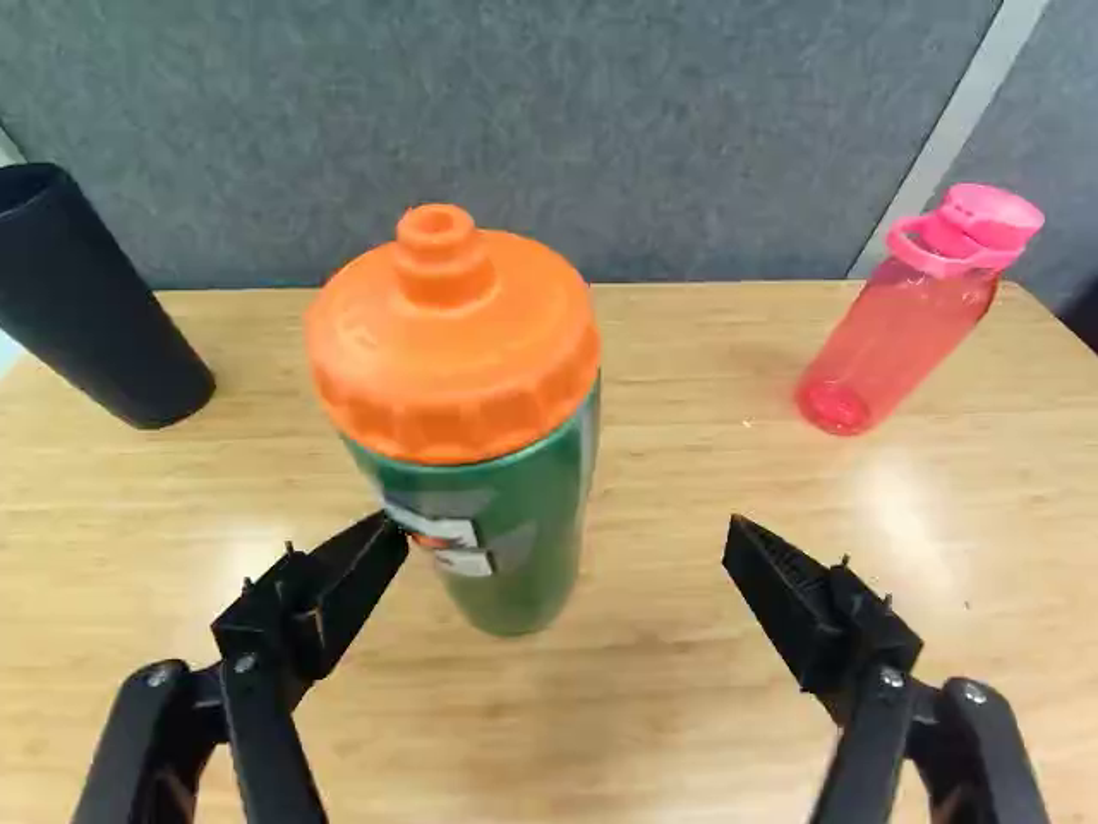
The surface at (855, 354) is 2.8 in above the table.
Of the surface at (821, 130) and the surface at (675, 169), the surface at (675, 169) is lower.
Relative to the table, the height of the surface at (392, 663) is 0.0 in.
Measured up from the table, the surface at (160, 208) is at 2.8 in.
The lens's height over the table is 9.9 in.
